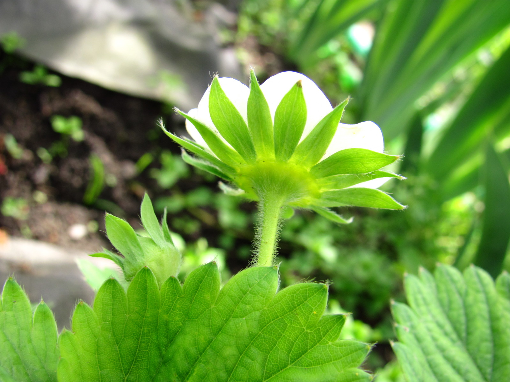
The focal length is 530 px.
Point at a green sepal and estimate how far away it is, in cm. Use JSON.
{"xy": [352, 163], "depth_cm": 5.8}
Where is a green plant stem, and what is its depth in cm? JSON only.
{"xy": [269, 228], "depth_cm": 6.2}
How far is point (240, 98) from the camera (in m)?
0.060
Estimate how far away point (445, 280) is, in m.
0.082
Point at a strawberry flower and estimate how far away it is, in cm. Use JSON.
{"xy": [285, 150], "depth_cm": 6.0}
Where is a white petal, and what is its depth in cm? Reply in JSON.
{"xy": [309, 94], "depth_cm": 5.7}
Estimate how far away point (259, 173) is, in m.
0.064
